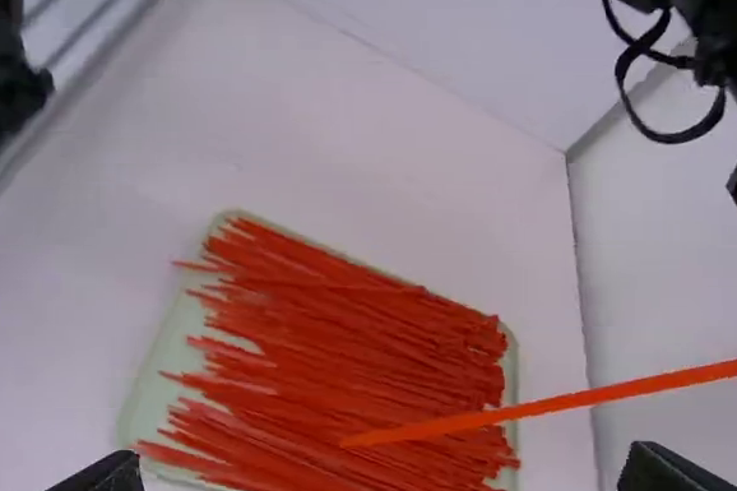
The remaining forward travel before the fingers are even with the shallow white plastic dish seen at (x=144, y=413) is 23.9cm.
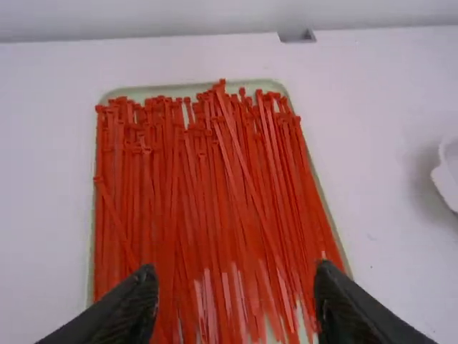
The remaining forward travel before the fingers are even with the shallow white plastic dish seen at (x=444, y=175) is 22.1cm.
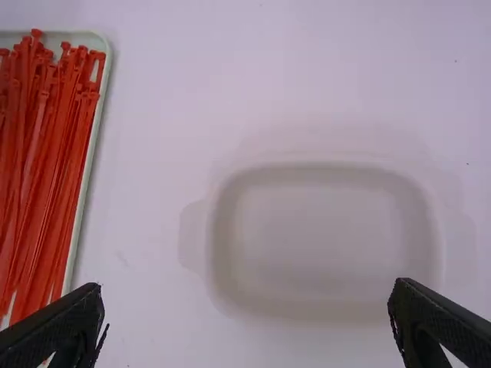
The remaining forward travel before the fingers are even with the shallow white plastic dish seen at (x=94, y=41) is 31.8cm.
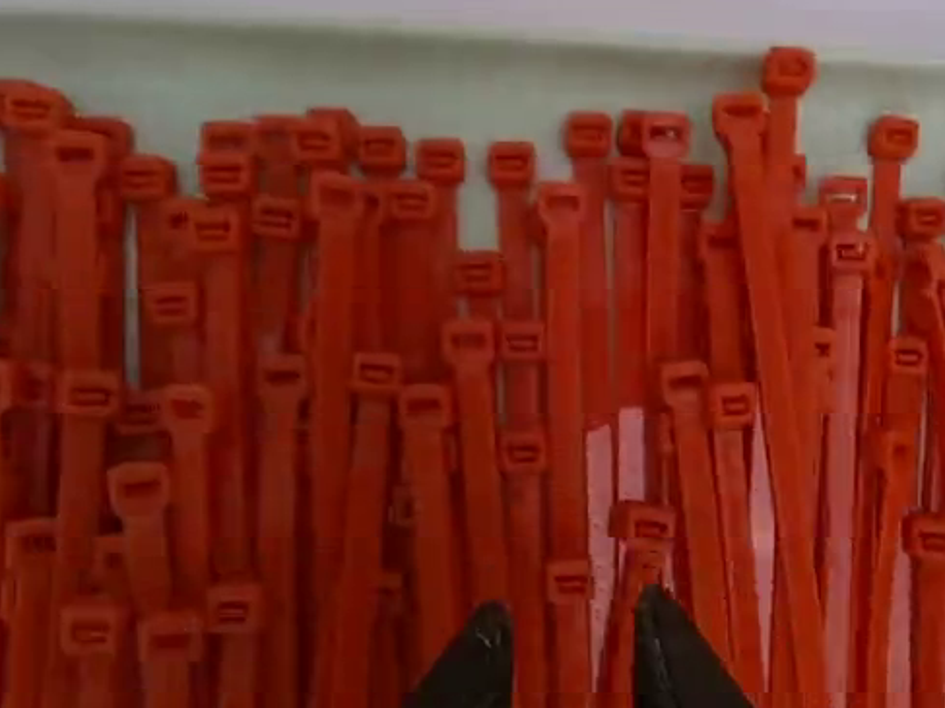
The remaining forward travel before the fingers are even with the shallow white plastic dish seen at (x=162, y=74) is 8.2cm.
